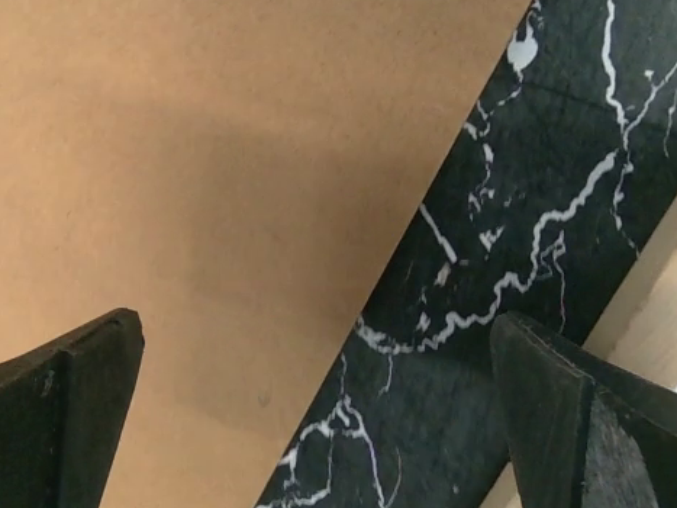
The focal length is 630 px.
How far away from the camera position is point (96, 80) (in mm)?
167

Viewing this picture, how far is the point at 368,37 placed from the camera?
136 mm

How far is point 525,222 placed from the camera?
0.460 feet

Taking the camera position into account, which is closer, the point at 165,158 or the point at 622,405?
the point at 622,405

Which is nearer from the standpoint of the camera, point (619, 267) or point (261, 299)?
point (619, 267)

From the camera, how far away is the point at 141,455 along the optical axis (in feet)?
0.74

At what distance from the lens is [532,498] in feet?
0.39

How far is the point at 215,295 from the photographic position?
18.2 centimetres

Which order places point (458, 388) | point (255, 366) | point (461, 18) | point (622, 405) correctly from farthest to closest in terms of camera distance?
point (255, 366), point (458, 388), point (461, 18), point (622, 405)

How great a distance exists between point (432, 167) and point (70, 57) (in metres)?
0.10

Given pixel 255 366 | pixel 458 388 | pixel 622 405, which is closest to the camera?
pixel 622 405

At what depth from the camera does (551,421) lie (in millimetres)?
110

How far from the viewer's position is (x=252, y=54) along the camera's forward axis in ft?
0.48

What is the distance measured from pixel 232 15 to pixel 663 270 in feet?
0.35

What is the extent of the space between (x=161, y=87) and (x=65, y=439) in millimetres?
91

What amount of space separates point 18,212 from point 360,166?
118mm

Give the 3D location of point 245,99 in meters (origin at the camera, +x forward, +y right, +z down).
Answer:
(0.153, -0.023, -0.038)

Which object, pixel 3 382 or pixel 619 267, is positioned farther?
pixel 619 267

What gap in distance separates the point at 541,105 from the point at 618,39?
1.9 centimetres

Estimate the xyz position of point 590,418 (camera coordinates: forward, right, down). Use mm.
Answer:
(93, 37, 24)

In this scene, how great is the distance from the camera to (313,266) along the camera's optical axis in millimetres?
166

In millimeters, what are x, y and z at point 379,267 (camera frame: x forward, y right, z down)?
(159, 10, 3)

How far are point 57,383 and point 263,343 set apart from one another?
0.266 feet
